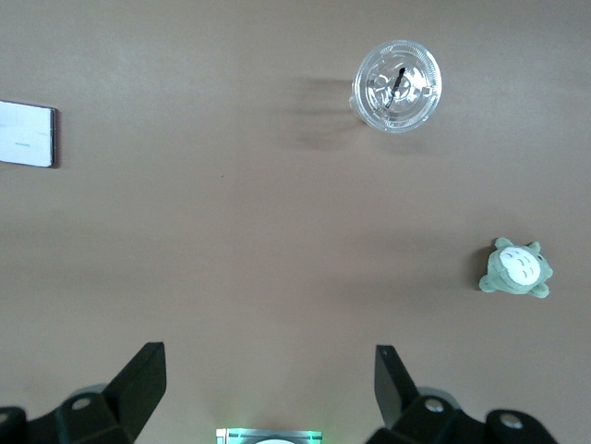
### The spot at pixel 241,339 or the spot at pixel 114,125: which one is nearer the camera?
the spot at pixel 114,125

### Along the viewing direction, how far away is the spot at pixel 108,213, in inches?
21.9 inches

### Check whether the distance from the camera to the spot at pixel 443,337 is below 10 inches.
no

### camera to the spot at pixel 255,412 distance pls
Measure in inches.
25.6 inches

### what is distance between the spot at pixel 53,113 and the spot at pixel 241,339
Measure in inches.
17.9 inches

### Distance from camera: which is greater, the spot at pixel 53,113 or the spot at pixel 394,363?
the spot at pixel 53,113

